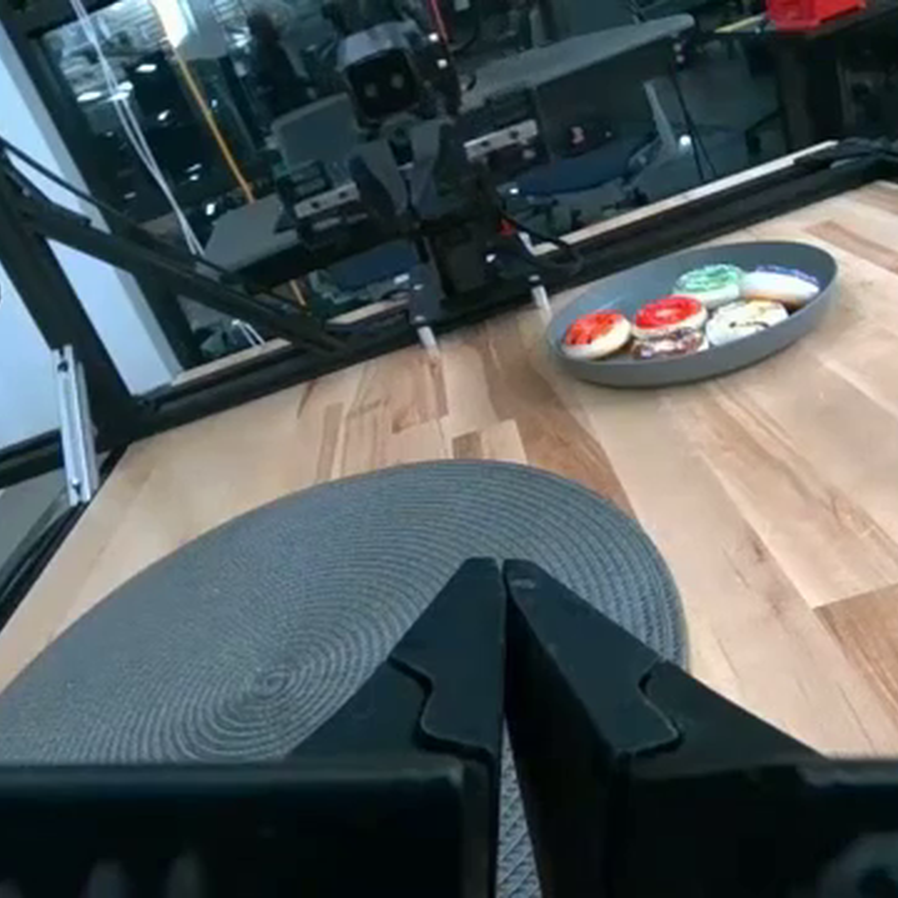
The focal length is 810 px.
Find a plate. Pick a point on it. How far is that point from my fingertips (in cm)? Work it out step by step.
Where the fingertips would meet: at (507, 592), depth ≈ 10.9 cm
Plate: at (652, 372), depth ≈ 49.3 cm
Ahead = object depth − fingertip depth = 49.3 − 10.9 = 38.4 cm
Right of the fingertips ≈ 12.5 cm
Down from the fingertips ≈ -6.8 cm
Straight-line distance = √(ahead² + right² + down²) = √(38.4² + 12.5² + (-6.8)²) = 41.0 cm
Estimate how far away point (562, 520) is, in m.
0.41
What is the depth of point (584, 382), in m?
0.54
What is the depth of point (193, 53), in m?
3.45
